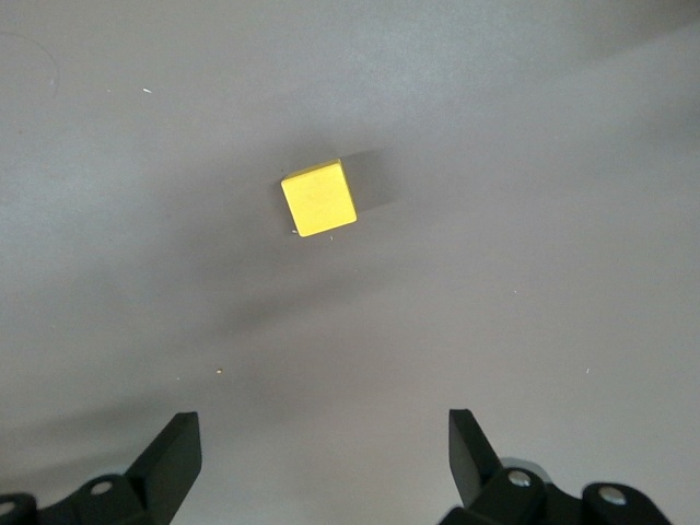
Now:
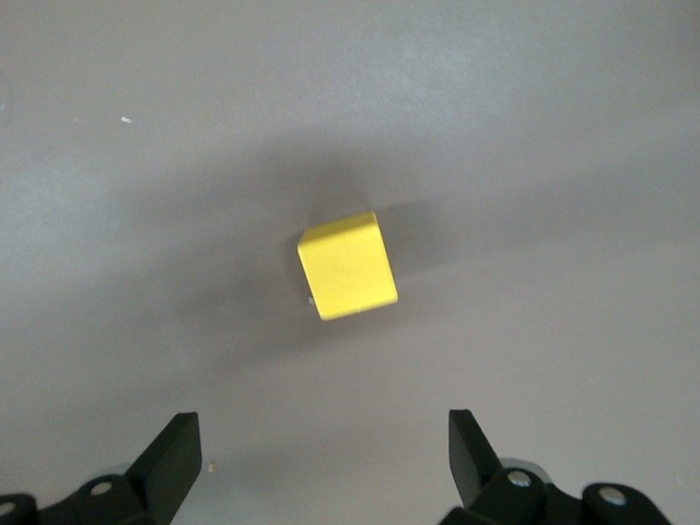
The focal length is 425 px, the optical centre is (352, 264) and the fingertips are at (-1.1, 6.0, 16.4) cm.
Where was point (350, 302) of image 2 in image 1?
[321, 223]
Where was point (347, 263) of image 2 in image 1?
[318, 194]
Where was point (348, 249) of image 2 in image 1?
[319, 184]
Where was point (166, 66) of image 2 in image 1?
[178, 48]
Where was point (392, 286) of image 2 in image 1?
[352, 210]
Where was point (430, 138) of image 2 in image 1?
[380, 100]
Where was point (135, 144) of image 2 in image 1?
[153, 109]
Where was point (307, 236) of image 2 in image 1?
[288, 177]
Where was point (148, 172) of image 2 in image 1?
[164, 131]
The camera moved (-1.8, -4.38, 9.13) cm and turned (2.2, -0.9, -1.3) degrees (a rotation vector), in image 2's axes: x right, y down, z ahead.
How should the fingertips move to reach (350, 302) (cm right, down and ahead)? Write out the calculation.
Match in image 1: (321, 223)
Lens distortion: small
Corrected for the turn = (321, 223) rotated by (-2.2, 0.9, 1.3) degrees = (329, 239)
Disparity in y = 239 − 302 = -63 px
Pixels from centre = 239 − 264 = -25 px
Depth = (focal length × move down − pixels from centre × move ahead) ÷ disparity = (425 × (-4.38) − (-25) × 9.13) ÷ (-63) = (-1861.5 − (-228.25)) ÷ (-63) = -1633.25 ÷ (-63) = 25.9 cm
Right of the camera = (x − centre x) × depth ÷ focal length = (350 − 352) × 25.9 ÷ 425 = -0.1 cm
Down from the camera = (y − centre y) × depth ÷ focal length = (302 − 264) × 25.9 ÷ 425 = 2.3 cm
Offset = (right, down, depth) − fingertips = (-0.1, 2.3, 25.9) − (-1.1, 6.0, 16.4) = (1.0, -3.7, 9.5) cm
Between the fingers? no
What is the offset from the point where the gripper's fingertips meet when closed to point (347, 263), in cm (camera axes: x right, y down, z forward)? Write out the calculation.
Match in image 1: (318, 194)
Lens distortion: small
Corrected for the turn = (318, 194) rotated by (-2.2, 0.9, 1.3) degrees = (326, 210)
Disparity in y = 210 − 263 = -53 px
Pixels from centre = 210 − 264 = -54 px
Depth = (focal length × move down − pixels from centre × move ahead) ÷ disparity = (425 × (-4.38) − (-54) × 9.13) ÷ (-53) = (-1861.5 − (-493.02)) ÷ (-53) = -1368.48 ÷ (-53) = 25.8 cm
Right of the camera = (x − centre x) × depth ÷ focal length = (347 − 352) × 25.8 ÷ 425 = -0.3 cm
Down from the camera = (y − centre y) × depth ÷ focal length = (263 − 264) × 25.8 ÷ 425 = -0.1 cm
Offset = (right, down, depth) − fingertips = (-0.3, -0.1, 25.8) − (-1.1, 6.0, 16.4) = (0.8, -6.1, 9.4) cm
Between the fingers? no
